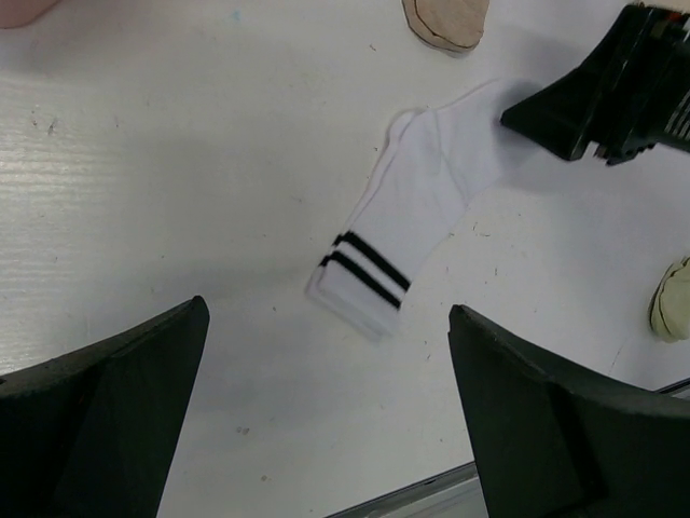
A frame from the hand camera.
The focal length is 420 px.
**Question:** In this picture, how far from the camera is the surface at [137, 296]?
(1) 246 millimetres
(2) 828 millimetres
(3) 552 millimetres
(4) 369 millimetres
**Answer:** (1) 246 millimetres

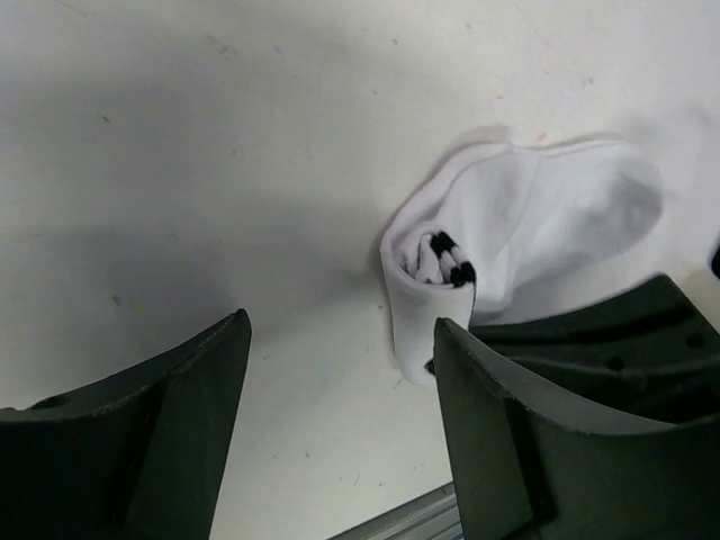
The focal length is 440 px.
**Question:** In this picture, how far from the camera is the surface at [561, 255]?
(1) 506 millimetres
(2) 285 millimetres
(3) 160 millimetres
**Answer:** (2) 285 millimetres

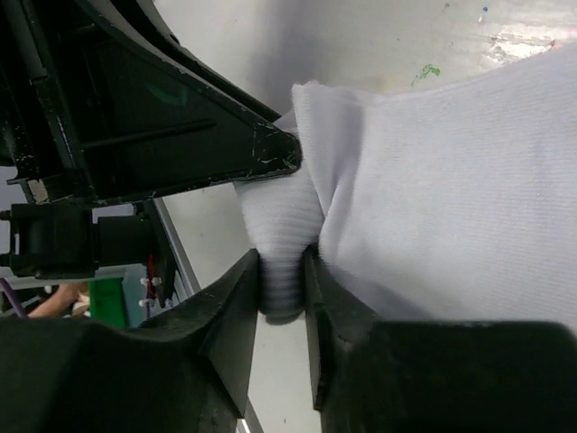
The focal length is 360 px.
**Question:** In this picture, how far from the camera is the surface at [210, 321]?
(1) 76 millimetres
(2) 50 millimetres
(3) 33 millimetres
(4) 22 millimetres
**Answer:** (1) 76 millimetres

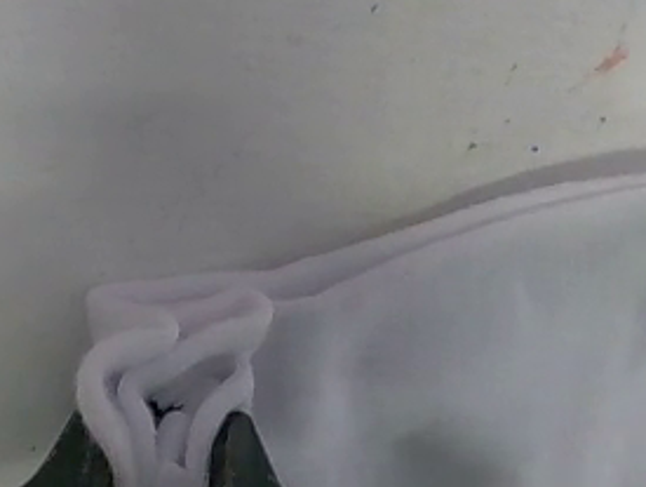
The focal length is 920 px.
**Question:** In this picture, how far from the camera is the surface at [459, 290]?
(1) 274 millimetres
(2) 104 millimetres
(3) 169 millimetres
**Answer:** (3) 169 millimetres

